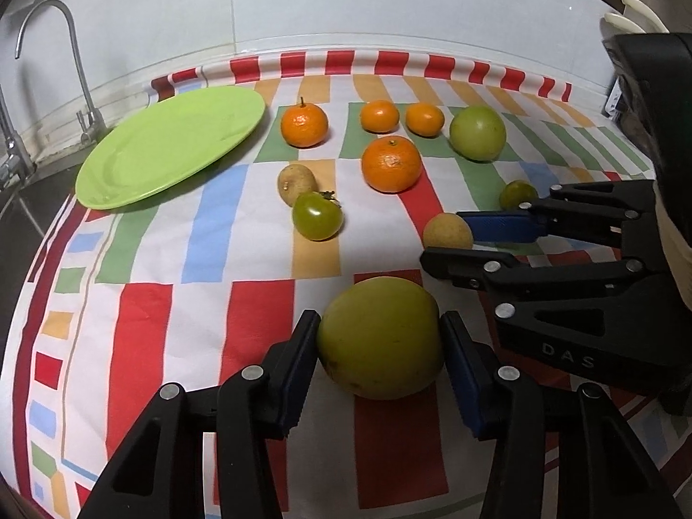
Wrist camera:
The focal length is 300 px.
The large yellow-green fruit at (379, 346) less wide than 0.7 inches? nope
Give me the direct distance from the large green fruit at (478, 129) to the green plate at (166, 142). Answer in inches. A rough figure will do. ~12 inches
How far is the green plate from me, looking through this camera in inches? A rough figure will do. ~9 inches
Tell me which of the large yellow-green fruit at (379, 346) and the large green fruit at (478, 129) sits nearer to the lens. the large yellow-green fruit
